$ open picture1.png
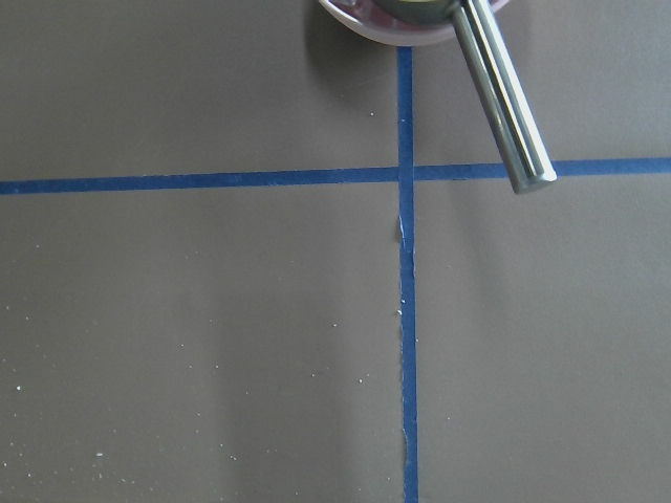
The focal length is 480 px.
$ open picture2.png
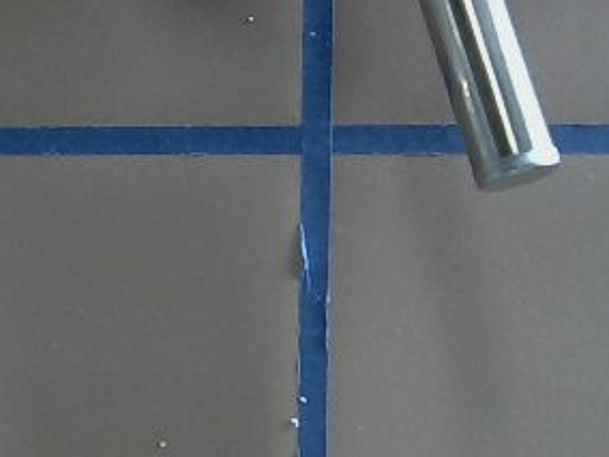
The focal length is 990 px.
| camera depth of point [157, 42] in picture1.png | 35 cm |
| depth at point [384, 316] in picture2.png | 33 cm |
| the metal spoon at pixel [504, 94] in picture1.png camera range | 22 cm |
